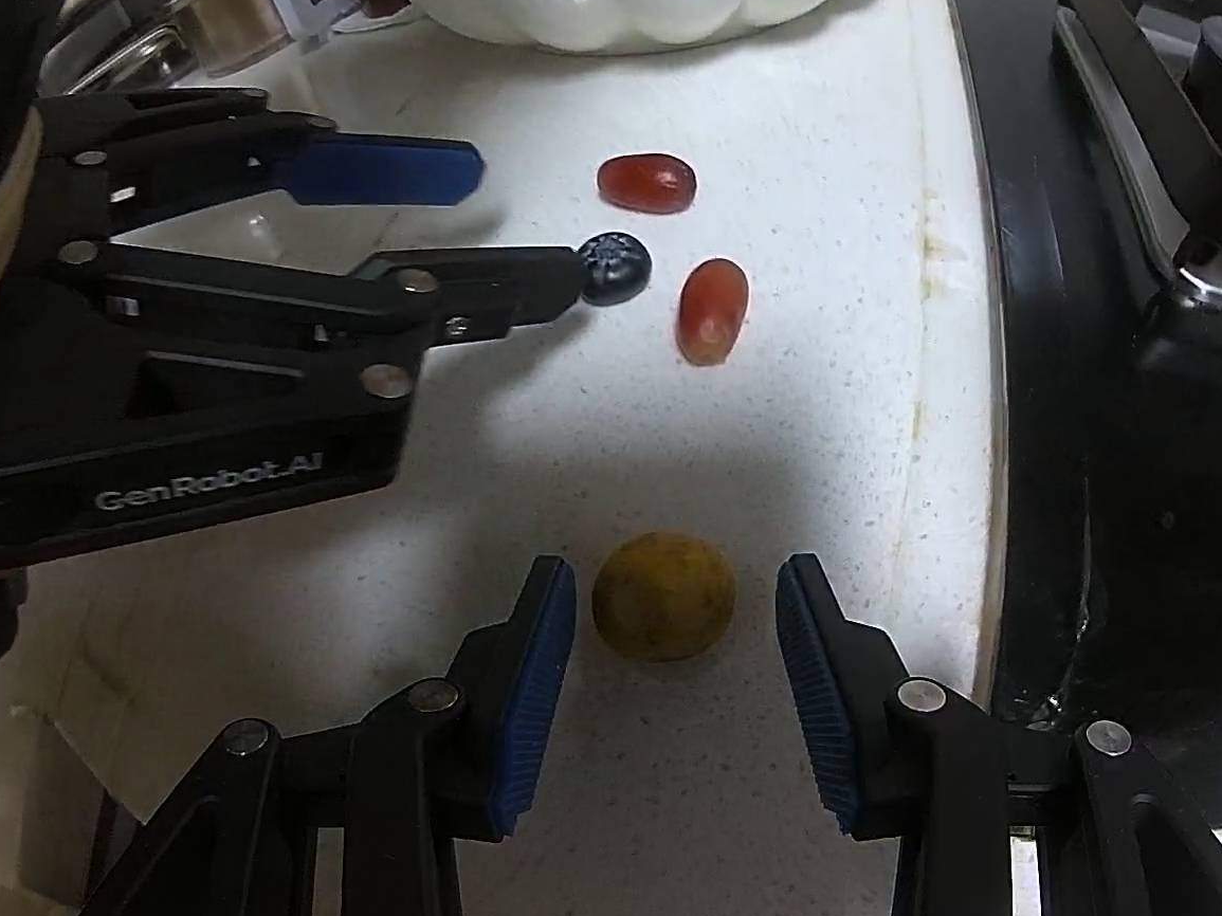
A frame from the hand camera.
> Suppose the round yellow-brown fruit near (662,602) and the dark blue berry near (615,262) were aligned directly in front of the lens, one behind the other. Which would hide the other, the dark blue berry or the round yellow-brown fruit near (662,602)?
the round yellow-brown fruit
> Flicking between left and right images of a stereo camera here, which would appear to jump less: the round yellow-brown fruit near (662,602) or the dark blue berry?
the dark blue berry
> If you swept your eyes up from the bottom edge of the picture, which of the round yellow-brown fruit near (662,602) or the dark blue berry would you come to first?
the round yellow-brown fruit
